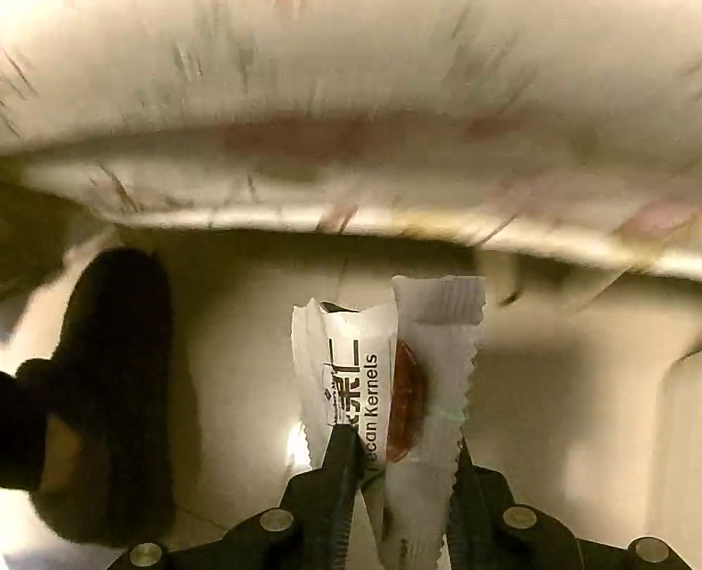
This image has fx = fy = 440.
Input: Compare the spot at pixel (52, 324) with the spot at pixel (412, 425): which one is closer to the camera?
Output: spot at pixel (412, 425)
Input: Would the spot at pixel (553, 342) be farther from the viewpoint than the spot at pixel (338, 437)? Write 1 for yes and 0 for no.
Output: 1
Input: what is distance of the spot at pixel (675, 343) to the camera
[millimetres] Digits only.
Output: 276
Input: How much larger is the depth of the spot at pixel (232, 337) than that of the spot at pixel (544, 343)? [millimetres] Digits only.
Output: 47
